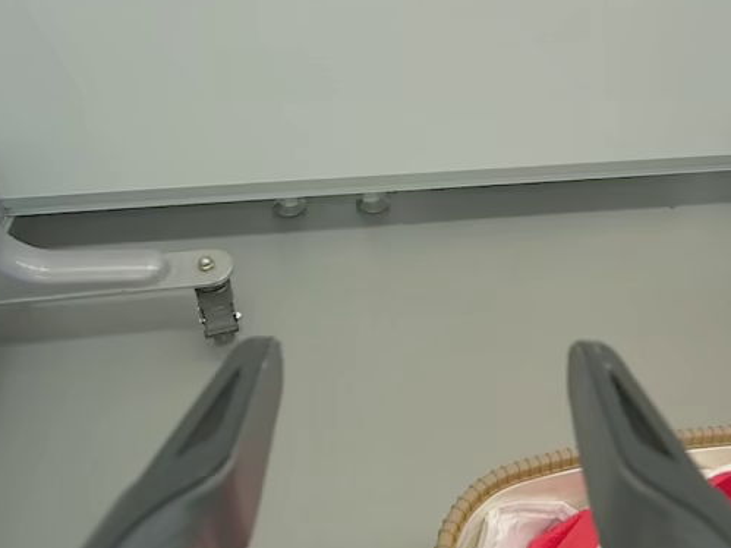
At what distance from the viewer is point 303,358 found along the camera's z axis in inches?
26.04

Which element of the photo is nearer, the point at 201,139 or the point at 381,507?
the point at 381,507

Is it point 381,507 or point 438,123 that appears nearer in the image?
point 381,507

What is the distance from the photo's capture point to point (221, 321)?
644 mm

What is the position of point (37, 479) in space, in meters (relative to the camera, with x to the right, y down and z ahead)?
(-0.264, 0.166, 0.577)

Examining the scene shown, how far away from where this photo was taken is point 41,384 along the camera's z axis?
2.136ft

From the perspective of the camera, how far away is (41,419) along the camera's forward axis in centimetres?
62.1

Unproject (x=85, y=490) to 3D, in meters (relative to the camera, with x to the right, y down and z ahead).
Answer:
(-0.222, 0.172, 0.569)

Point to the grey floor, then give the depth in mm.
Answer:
[374, 261], 757 mm

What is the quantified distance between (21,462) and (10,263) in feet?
0.541

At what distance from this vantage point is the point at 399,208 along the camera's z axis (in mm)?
825

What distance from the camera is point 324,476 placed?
0.570m

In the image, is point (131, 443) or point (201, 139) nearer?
point (131, 443)

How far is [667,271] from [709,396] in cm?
16.4

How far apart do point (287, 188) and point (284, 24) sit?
16.7 centimetres

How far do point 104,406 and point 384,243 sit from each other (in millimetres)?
326

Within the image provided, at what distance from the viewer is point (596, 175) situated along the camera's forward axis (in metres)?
0.761

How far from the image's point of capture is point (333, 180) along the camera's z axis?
28.98 inches
